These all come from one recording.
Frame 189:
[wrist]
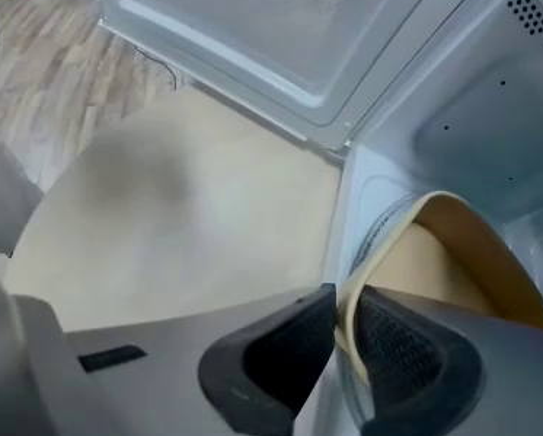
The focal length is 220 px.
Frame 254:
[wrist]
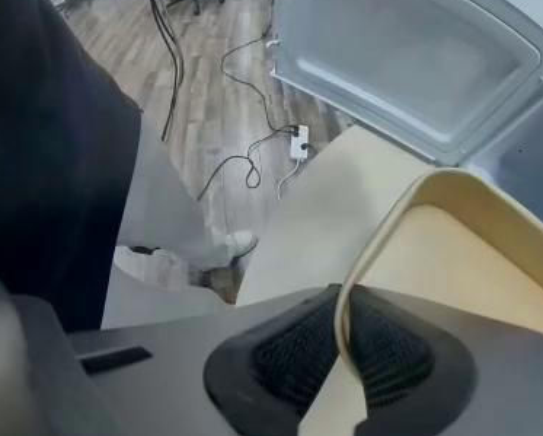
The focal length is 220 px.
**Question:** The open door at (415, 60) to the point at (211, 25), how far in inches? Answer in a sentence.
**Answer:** Going straight from the open door at (415, 60) to the point at (211, 25) covers 90.0 inches.

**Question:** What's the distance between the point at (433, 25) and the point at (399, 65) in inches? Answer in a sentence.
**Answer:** The estimated distance from the point at (399, 65) to the point at (433, 25) is 2.7 inches.

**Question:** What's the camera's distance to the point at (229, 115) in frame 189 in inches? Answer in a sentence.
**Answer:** The estimated depth of the point at (229, 115) in frame 189 from the camera is 8.7 inches.

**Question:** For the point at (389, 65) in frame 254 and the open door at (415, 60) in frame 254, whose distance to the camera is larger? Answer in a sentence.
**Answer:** Checking the point at (389, 65) in frame 254 against the open door at (415, 60) in frame 254, the farther from the camera turns out to be the point at (389, 65) in frame 254.

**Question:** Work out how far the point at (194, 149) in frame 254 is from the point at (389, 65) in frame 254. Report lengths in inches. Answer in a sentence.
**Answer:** The Euclidean distance from the point at (194, 149) in frame 254 to the point at (389, 65) in frame 254 measures 47.5 inches.

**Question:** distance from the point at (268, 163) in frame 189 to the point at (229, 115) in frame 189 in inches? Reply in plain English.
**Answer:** Straight-line distance, the point at (268, 163) in frame 189 to the point at (229, 115) in frame 189: 2.7 inches.

